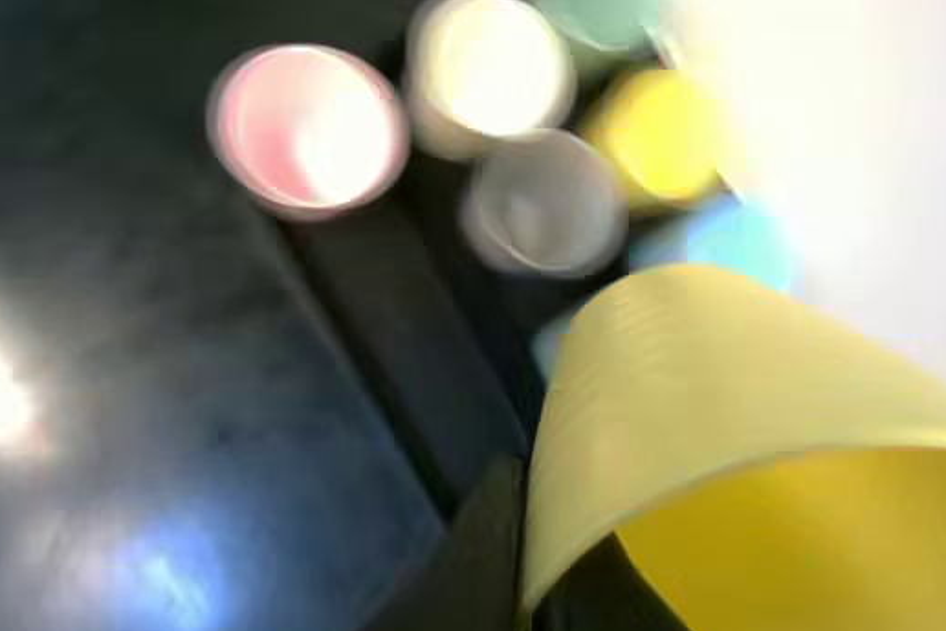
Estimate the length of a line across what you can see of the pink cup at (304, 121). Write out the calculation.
Physical size ≈ 7.8 cm
Edges: (280, 46), (336, 215)
Size in pixels = √((336 - 280)² + (215 - 46)²) = 178 px
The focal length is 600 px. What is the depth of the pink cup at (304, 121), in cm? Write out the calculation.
Distance = focal length · physical size / size in pixels = 600 · 7.8 / 178 = 26.3 cm
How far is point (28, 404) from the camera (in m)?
0.29
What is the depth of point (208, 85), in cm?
33.1
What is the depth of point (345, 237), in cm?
35.3
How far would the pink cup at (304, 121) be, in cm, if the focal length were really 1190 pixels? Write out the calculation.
Distance = focal length · physical size / size in pixels = 1190 · 7.8 / 178 = 52.1 cm
